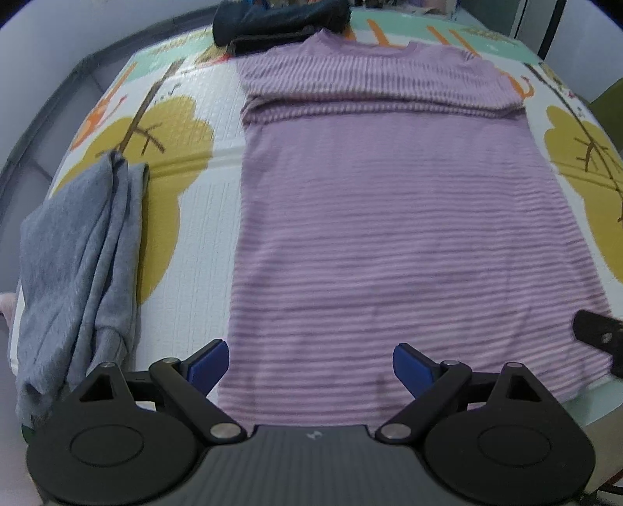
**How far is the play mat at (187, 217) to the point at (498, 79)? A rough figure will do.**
About 515 mm.

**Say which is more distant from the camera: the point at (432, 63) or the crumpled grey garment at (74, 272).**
The point at (432, 63).

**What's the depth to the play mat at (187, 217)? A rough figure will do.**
About 292 mm.

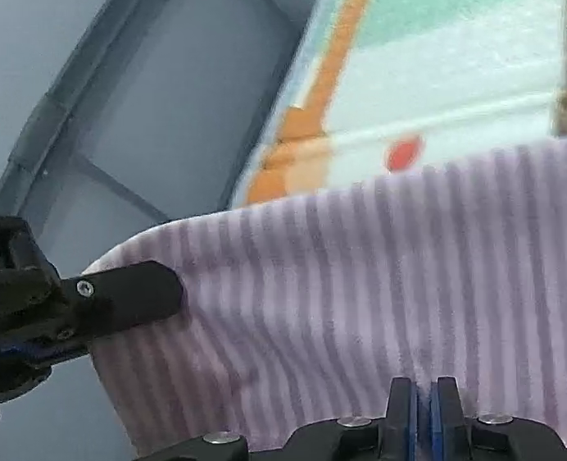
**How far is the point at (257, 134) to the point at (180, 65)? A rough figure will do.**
About 307 mm.

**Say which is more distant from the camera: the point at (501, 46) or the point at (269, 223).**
The point at (501, 46).

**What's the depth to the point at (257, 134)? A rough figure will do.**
About 1678 mm.

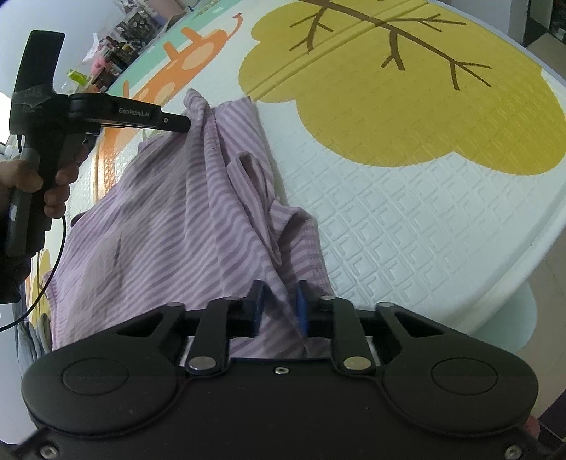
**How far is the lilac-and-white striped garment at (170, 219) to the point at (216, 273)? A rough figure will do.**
About 90 mm.

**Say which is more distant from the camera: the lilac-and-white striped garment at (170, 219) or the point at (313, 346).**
The lilac-and-white striped garment at (170, 219).

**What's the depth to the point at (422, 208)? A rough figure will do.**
About 162 mm.

